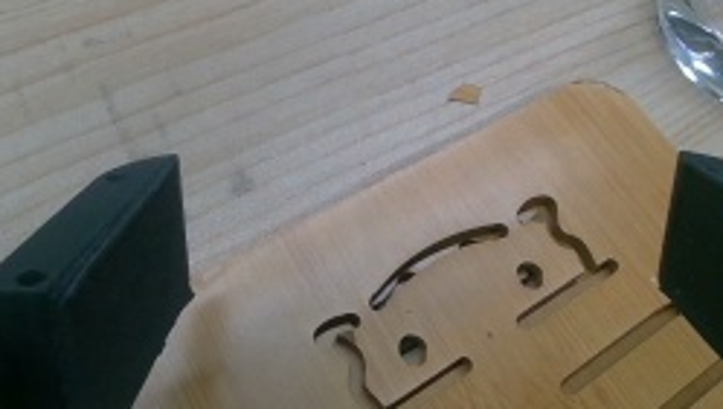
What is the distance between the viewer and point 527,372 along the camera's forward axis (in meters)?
0.133

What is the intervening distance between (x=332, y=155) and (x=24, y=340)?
3.88 inches

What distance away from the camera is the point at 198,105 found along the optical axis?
0.158 metres

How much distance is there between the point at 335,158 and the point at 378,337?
0.047 meters

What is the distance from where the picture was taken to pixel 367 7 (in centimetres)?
17.7

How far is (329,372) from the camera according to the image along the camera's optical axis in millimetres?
129

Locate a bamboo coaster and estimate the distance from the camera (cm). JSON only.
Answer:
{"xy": [500, 239], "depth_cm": 14.5}

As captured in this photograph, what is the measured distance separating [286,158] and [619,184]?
0.268ft

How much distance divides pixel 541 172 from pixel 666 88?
57 millimetres

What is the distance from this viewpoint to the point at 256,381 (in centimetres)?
12.7

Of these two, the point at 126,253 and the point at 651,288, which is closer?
the point at 126,253

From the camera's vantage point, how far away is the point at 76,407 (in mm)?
69

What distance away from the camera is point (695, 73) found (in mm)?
179

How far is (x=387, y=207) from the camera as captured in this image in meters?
0.145

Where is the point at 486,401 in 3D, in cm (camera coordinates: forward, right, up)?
(13.0, 2.5, -3.9)

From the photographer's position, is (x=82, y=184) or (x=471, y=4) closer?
(x=82, y=184)

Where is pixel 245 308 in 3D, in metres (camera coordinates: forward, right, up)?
(0.133, -0.024, -0.021)
